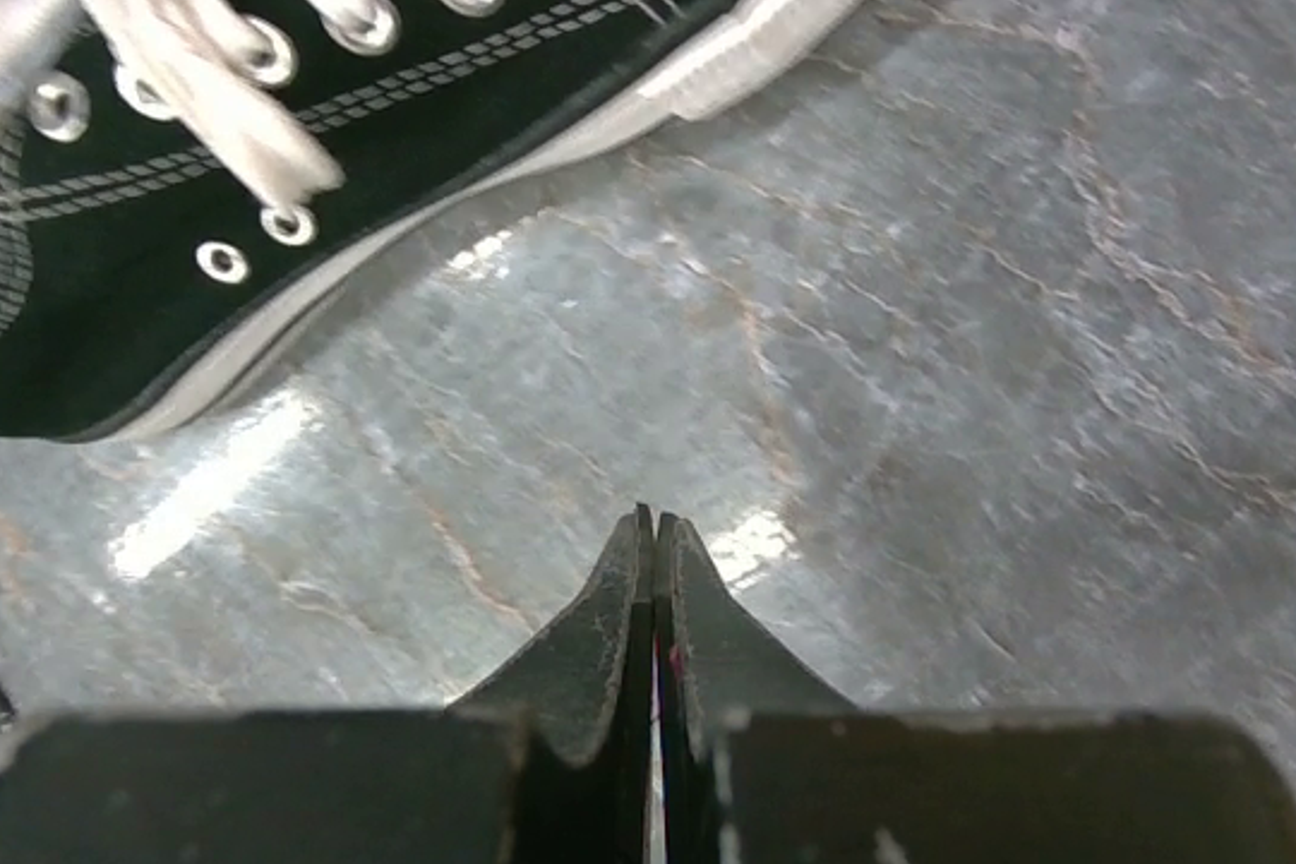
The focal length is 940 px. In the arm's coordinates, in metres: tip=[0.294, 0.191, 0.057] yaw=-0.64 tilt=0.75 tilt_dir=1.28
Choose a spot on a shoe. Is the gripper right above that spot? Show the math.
Shoe: at (507, 1)
Spot straight below the gripper: (727, 474)
Offset right in the picture ≈ -0.020 m
Offset up in the picture ≈ 0.080 m
Picture right, in the arm's axes = (cos(yaw), sin(yaw)) = (cos(-0.64), sin(-0.64)) = (0.802, -0.597)
Picture up, in the arm's axes = (-sin(yaw), cos(yaw)) = (0.597, 0.802)
Move = offset right × picture right + offset up × picture up = -0.020 × (0.802, -0.597) + 0.080 × (0.597, 0.802) = (0.032, 0.076) m
New position = tip + move = (0.294, 0.191) + (0.032, 0.076) = (0.326, 0.267) m
Distance to move = √(0.032² + 0.076²) = 0.082 m
Lined up (within 0.02 m)? 0.082 ≥ 0.02, so no
